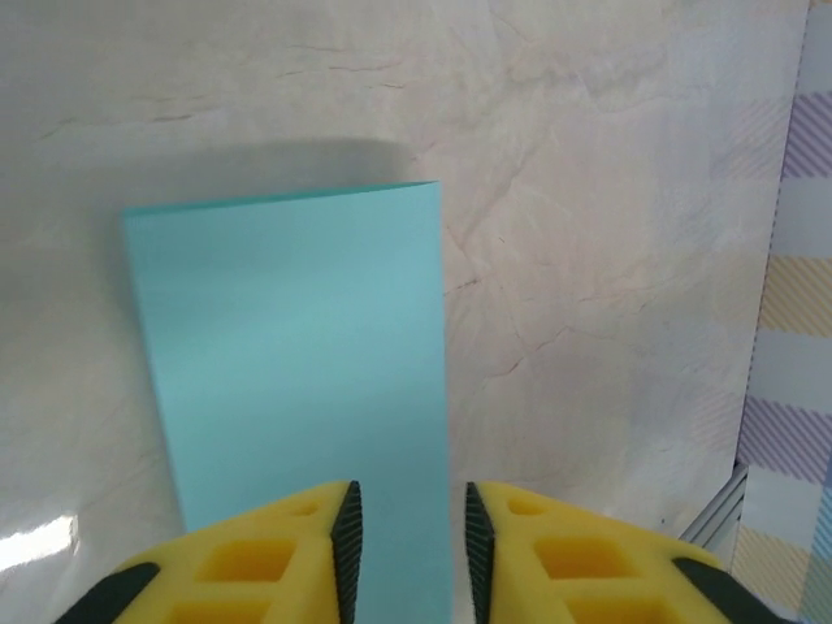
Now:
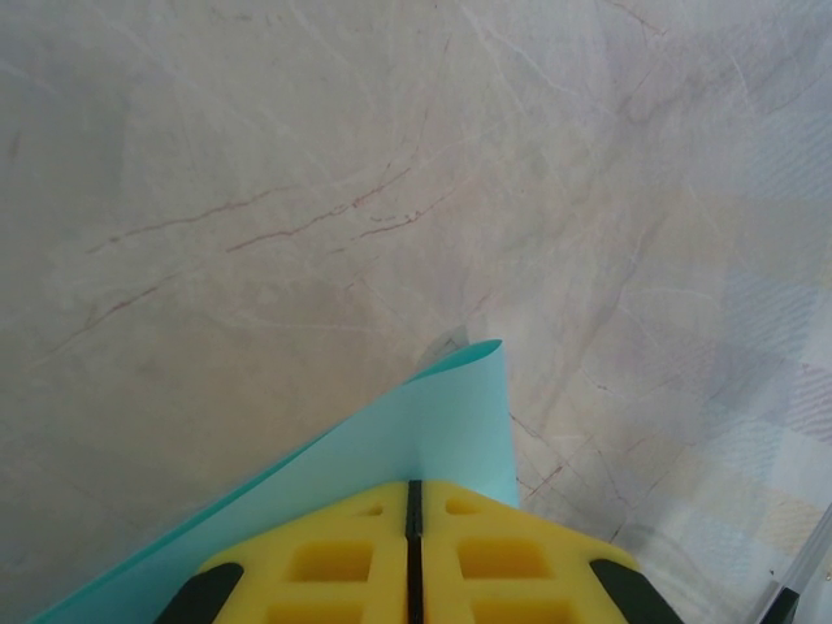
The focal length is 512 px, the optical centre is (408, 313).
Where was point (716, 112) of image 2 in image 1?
[568, 97]
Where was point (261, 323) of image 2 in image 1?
[336, 105]
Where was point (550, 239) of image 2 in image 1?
[468, 128]
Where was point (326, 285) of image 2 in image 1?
[363, 100]
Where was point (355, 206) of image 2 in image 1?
[378, 69]
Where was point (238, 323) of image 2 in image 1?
[328, 100]
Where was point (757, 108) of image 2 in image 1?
[596, 105]
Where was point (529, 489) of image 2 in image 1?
[456, 283]
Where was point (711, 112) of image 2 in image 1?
[564, 95]
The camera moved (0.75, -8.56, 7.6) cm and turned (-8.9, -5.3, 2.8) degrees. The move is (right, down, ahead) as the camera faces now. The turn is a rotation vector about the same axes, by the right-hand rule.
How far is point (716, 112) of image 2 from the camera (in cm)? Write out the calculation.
In image 1: (568, 97)
Lens distortion: small
With the camera's turn undone = (568, 97) rotated by (8.9, 5.3, -2.8) degrees = (624, -24)
Parallax in y = -24 - 112 = -136 px
Pixels from centre = -24 - 313 = -337 px
Depth = (focal length * move down - pixels from centre * move ahead) / parallax = (512 * (-8.56) - (-337) * 7.6) / (-136) = (-4382.72 - (-2561.2)) / (-136) = -1821.52 / (-136) = 13.4 cm
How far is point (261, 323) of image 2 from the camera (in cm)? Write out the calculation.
In image 1: (336, 105)
Lens distortion: small
With the camera's turn undone = (336, 105) rotated by (8.9, 5.3, -2.8) degrees = (367, 11)
Parallax in y = 11 - 323 = -312 px
Pixels from centre = 11 - 313 = -302 px
Depth = (focal length * move down - pixels from centre * move ahead) / parallax = (512 * (-8.56) - (-302) * 7.6) / (-312) = (-4382.72 - (-2295.2)) / (-312) = -2087.52 / (-312) = 6.7 cm
